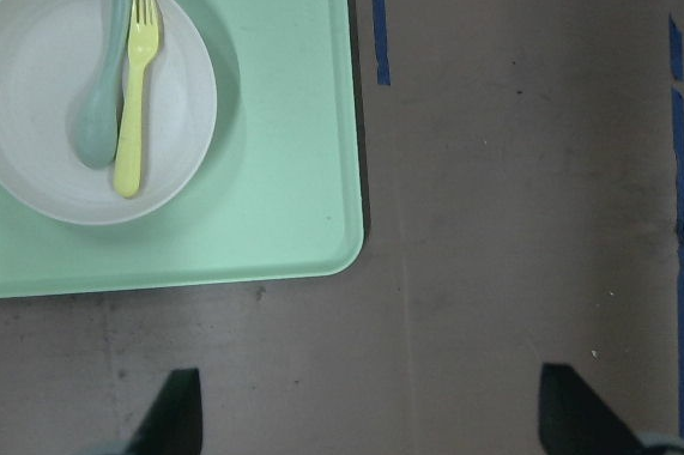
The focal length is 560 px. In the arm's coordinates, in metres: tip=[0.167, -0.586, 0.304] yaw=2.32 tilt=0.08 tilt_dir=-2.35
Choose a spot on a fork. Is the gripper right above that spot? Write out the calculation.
Fork: pixel (144, 23)
Spot straight below the gripper: (345, 244)
Gap right in the picture ≈ -0.153 m
Gap up in the picture ≈ 0.179 m
Picture right, in the arm's axes = (cos(yaw), sin(yaw)) = (cos(2.32), sin(2.32)) = (-0.681, 0.732)
Picture up, in the arm's axes = (-sin(yaw), cos(yaw)) = (-0.732, -0.681)
Move = gap right × picture right + gap up × picture up = -0.153 × (-0.681, 0.732) + 0.179 × (-0.732, -0.681) = (-0.027, -0.234) m
New position = tip + move = (0.167, -0.586) + (-0.027, -0.234) = (0.140, -0.820) m
Length of the move = √((-0.027)² + (-0.234)²) = 0.236 m
Lined up (within 0.02 m)? 0.236 ≥ 0.02, so no
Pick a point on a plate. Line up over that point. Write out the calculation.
Plate: pixel (34, 56)
Spot straight below the gripper: (345, 244)
Gap right in the picture ≈ -0.245 m
Gap up in the picture ≈ 0.158 m
Picture right, in the arm's axes = (cos(yaw), sin(yaw)) = (cos(2.32), sin(2.32)) = (-0.681, 0.732)
Picture up, in the arm's axes = (-sin(yaw), cos(yaw)) = (-0.732, -0.681)
Move = gap right × picture right + gap up × picture up = -0.245 × (-0.681, 0.732) + 0.158 × (-0.732, -0.681) = (0.051, -0.287) m
New position = tip + move = (0.167, -0.586) + (0.051, -0.287) = (0.218, -0.873) m
Length of the move = √(0.051² + (-0.287)²) = 0.291 m
Lined up before moving (within 0.02 m)? 0.291 ≥ 0.02, so no
